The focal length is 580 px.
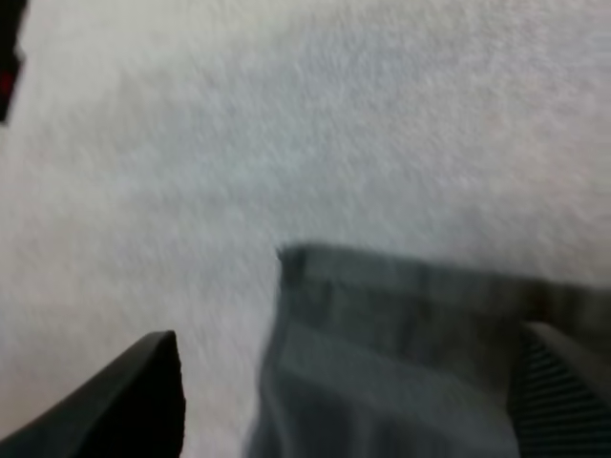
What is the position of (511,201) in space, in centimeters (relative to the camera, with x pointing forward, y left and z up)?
(27.0, -9.2, 1.7)

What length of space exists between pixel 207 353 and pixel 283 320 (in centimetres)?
5.5

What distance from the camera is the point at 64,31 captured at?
505mm

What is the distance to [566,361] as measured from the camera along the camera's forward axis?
92 millimetres

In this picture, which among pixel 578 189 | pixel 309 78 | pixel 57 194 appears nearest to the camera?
pixel 578 189

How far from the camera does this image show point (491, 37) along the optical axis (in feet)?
0.970

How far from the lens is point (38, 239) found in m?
0.448

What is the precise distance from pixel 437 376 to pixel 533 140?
0.117 meters

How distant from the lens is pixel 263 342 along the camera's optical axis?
32.2cm

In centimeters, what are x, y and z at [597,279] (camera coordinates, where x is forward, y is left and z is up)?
(24.4, -11.9, -1.7)

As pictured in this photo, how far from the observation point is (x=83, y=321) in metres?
0.400

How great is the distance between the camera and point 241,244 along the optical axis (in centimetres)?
34.7

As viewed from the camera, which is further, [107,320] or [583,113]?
[107,320]

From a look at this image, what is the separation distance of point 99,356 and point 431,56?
27.7 centimetres

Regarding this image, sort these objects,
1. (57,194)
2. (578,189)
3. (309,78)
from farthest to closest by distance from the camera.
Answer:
(57,194), (309,78), (578,189)

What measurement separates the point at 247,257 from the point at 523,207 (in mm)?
156

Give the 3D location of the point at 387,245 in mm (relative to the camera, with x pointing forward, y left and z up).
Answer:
(298, -38, -4)

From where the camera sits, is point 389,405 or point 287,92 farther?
point 287,92

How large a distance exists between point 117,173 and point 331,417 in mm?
243

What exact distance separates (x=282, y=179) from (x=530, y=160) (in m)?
0.139

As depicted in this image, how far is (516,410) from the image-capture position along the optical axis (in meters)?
0.111

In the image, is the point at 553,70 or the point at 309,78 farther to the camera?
the point at 309,78

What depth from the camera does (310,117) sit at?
13.52 inches
